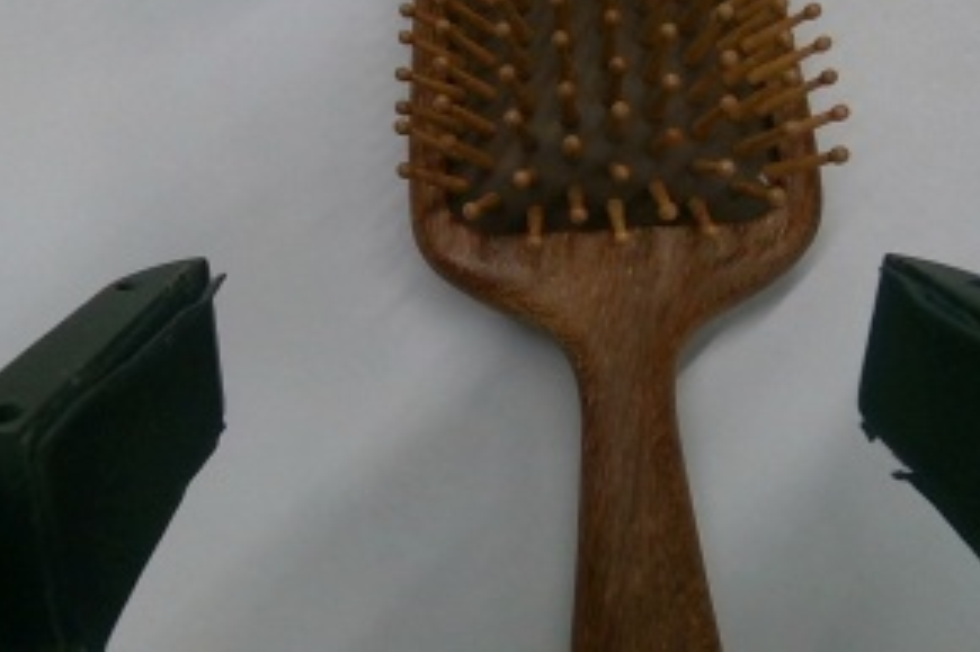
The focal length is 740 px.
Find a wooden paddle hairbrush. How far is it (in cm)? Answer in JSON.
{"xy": [606, 119], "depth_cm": 14.0}
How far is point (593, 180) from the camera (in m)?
0.14
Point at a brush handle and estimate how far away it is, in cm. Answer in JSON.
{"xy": [640, 586], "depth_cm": 11.8}
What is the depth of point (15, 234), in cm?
17.6
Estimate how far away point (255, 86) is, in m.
0.18
